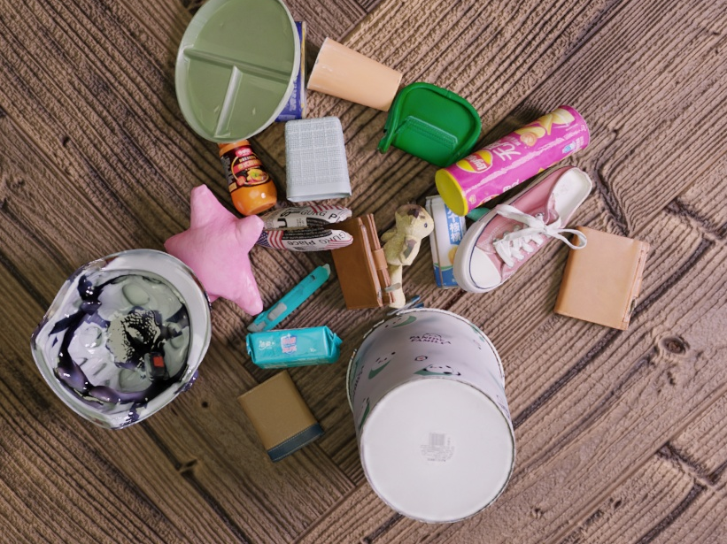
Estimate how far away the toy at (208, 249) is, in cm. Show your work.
Edges: (209, 188), (209, 301)
Actual size ≈ 16.5 cm
Size in pixels = 301 - 188 = 113 px
Focal length ≈ 810 px
Distance = focal length × actual size / size in pixels = 810 × 16.5 / 113 = 118.3 cm
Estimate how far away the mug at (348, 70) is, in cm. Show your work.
Edges: (315, 61), (397, 92)
Actual size ≈ 12.6 cm
Size in pixels = √((397 - 315)² + (92 - 61)²) = 88 px
Distance = focal length × actual size / size in pixels = 810 × 12.6 / 88 = 116.0 cm
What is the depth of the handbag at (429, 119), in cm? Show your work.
Edges: (388, 111), (478, 139)
Actual size ≈ 13.4 cm
Size in pixels = √((478 - 388)² + (139 - 111)²) = 94 px
Distance = focal length × actual size / size in pixels = 810 × 13.4 / 94 = 115.5 cm
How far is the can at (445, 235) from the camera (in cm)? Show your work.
Edges: (439, 195), (451, 288)
Actual size ≈ 13.5 cm
Size in pixels = √((451 - 439)² + (288 - 195)²) = 94 px
Distance = focal length × actual size / size in pixels = 810 × 13.5 / 94 = 116.3 cm
